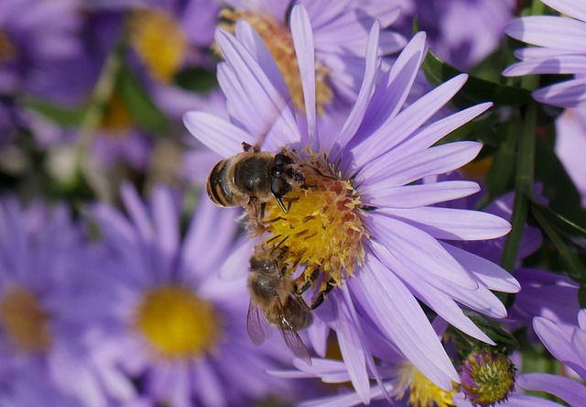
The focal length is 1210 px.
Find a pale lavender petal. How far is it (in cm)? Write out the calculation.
Position in the image: (307, 67)
Endpoints: (299, 5), (316, 151)
Span in pixels = sqrt((316 - 299)^2 + (151 - 5)^2) = 147 px
Actual span ≈ 1.5 cm
Distance from the camera = focal length * actual span / span in pixels = 1210 * 1.5 / 147 = 12.3 cm
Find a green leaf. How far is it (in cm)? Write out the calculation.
Position in the image: (473, 86)
Endpoints: (422, 68), (526, 104)
Span in pixels = sqrt((526 - 422)^2 + (104 - 68)^2) = 110 px
Actual span ≈ 1.1 cm
Distance from the camera = focal length * actual span / span in pixels = 1210 * 1.1 / 110 = 12.1 cm
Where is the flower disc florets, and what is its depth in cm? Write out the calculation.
Position in the image: (319, 223)
Endpoints: (309, 155), (328, 280)
Span in pixels = sqrt((328 - 309)^2 + (280 - 155)^2) = 126 px
Actual span ≈ 1.4 cm
Distance from the camera = focal length * actual span / span in pixels = 1210 * 1.4 / 126 = 13.4 cm
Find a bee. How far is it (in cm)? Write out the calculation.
Position in the image: (275, 302)
Endpoints: (256, 247), (309, 364)
Span in pixels = sqrt((309 - 256)^2 + (364 - 247)^2) = 128 px
Actual span ≈ 1.4 cm
Distance from the camera = focal length * actual span / span in pixels = 1210 * 1.4 / 128 = 13.2 cm
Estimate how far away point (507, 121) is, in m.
0.129
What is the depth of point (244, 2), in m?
0.144
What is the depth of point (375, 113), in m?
0.121
